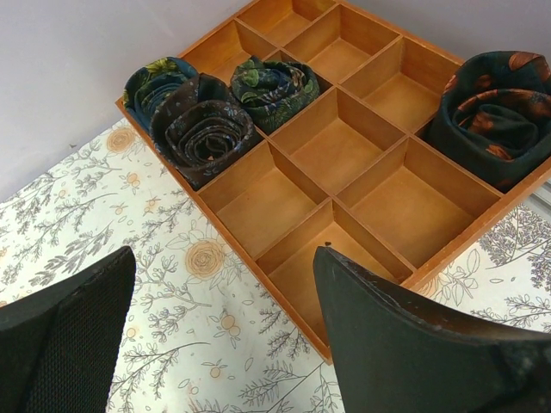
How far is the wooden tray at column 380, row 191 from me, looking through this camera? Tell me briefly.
The depth of the wooden tray is 33.6 cm.
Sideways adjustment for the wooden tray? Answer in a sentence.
The left/right gap between the gripper fingers and the wooden tray measures 13.9 cm right.
